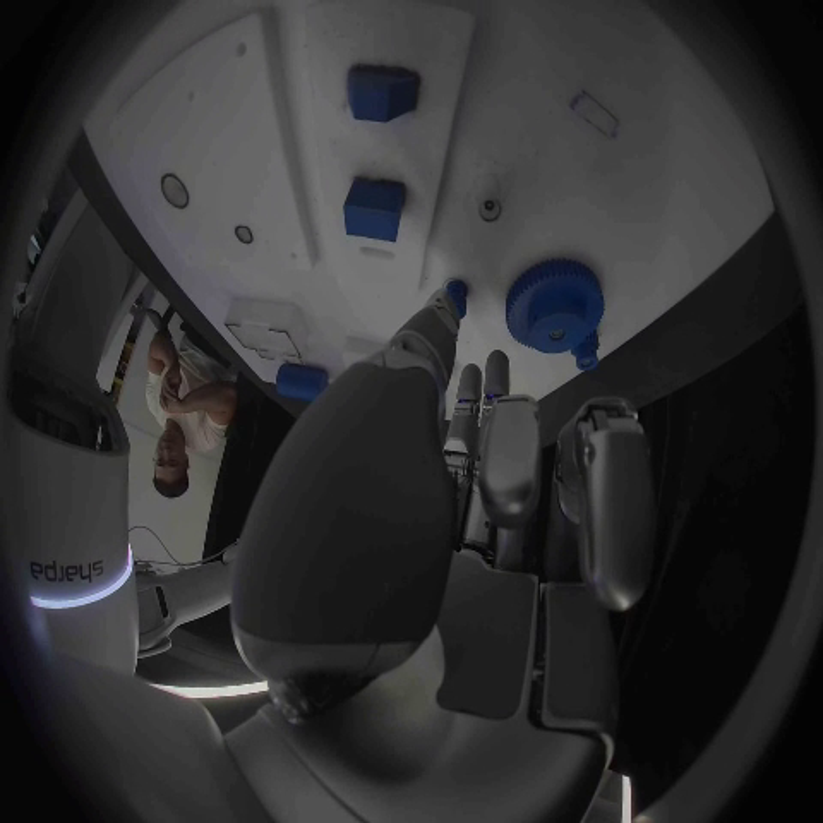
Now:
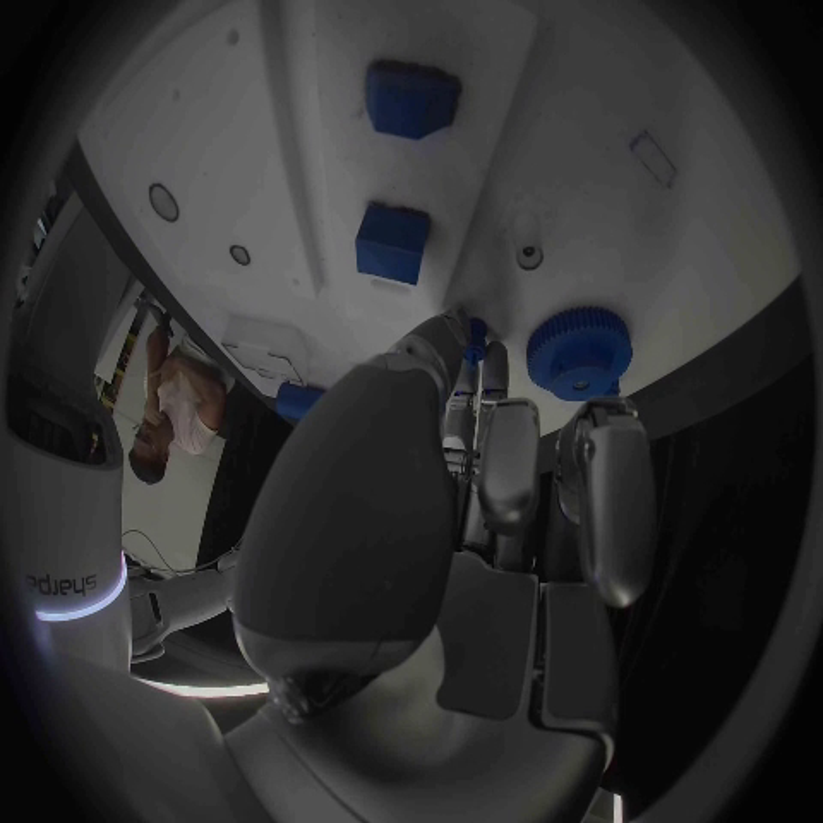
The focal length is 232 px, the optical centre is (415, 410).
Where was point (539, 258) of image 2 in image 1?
[498, 210]
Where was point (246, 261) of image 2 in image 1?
[249, 240]
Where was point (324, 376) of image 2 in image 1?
[321, 352]
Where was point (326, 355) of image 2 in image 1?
[322, 329]
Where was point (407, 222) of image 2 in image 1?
[385, 190]
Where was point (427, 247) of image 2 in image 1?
[404, 210]
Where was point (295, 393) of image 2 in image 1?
[294, 372]
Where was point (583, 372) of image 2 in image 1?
[557, 318]
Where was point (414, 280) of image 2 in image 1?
[394, 237]
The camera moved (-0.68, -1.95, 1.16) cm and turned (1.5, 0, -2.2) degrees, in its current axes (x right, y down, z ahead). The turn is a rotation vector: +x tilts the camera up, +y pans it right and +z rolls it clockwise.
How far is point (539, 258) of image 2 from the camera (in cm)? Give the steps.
Match in image 1: (498, 210)
Lens distortion: too large to triangulate
Depth by eye ≈ 6.6 cm
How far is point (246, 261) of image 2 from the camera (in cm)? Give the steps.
Match in image 1: (249, 240)
Lens distortion: too large to triangulate
Depth by eye ≈ 9.2 cm
